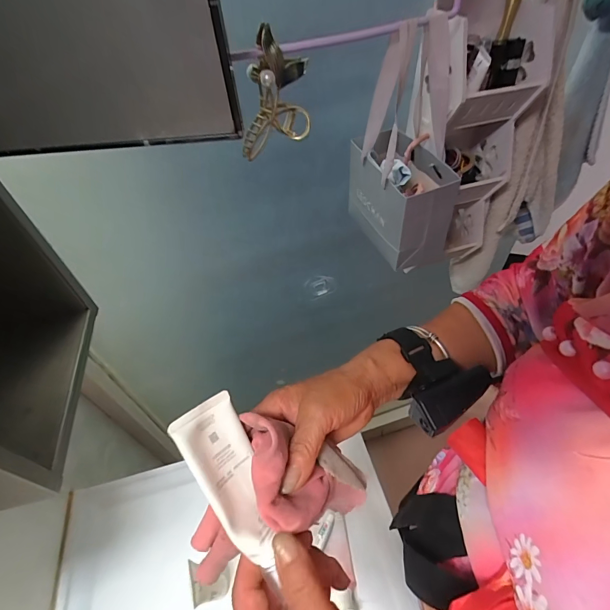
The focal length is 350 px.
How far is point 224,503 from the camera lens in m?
0.22

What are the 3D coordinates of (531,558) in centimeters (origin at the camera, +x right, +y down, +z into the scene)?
(12.6, 14.1, 19.3)

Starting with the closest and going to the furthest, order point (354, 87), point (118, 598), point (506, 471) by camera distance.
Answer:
point (506, 471)
point (354, 87)
point (118, 598)

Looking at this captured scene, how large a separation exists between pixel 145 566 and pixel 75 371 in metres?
0.31

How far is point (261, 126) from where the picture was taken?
339 millimetres

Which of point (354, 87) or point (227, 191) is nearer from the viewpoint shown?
point (354, 87)

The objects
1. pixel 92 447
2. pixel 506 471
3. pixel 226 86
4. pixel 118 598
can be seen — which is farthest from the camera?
pixel 92 447

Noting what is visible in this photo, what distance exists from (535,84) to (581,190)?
29.4 cm

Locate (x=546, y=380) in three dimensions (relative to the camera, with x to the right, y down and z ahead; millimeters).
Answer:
(147, 46, 211)

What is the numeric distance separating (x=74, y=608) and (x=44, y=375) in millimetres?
314

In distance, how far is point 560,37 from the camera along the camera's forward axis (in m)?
0.39

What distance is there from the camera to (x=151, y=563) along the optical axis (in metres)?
0.50

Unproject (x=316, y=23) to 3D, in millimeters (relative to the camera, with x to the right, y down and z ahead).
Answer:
(11, -274, 339)

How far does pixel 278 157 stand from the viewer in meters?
0.47

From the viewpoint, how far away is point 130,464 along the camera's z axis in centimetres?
71.3

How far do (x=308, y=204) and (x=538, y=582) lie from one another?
0.48 meters

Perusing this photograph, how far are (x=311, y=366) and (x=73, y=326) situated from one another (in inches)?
20.98

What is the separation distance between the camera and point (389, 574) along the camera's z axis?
466 millimetres

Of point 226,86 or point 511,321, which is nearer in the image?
point 226,86

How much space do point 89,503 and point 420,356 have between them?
54.5cm

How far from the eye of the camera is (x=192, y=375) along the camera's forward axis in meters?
0.79

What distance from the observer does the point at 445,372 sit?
0.960ft
